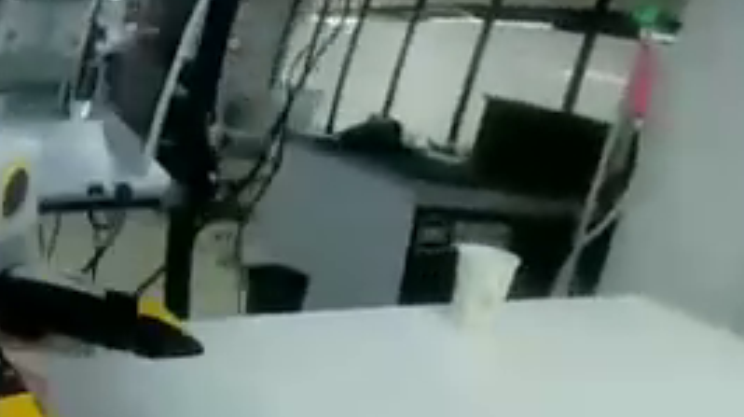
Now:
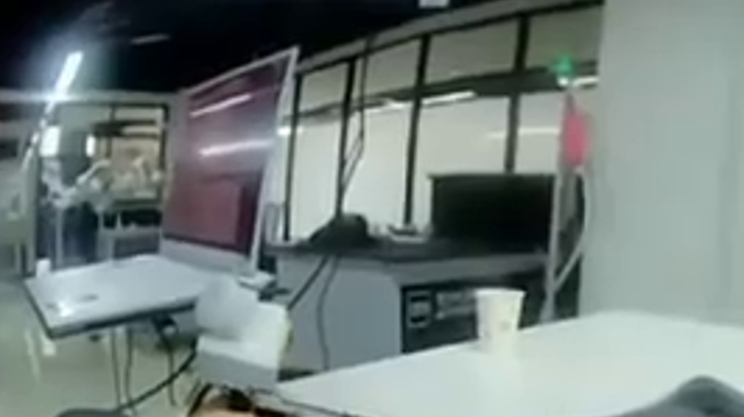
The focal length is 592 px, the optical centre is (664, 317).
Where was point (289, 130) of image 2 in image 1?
[356, 21]
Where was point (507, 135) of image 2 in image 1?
[573, 74]
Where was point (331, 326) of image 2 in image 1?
[337, 230]
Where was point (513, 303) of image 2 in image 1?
[506, 269]
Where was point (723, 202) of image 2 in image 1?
out of view
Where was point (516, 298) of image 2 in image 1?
[511, 263]
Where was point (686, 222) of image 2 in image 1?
[739, 208]
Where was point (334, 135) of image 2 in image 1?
[398, 36]
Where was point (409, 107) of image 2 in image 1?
[480, 25]
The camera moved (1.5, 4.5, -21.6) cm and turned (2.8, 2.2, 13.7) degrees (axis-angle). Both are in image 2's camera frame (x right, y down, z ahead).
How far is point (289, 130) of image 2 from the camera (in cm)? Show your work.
Same point in image 1: (356, 21)
Lens distortion: too large to triangulate
Depth by eye: about 493.3 cm
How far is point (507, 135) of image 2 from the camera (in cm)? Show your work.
Same point in image 1: (573, 74)
Lens distortion: too large to triangulate
Depth by eye: about 396.8 cm
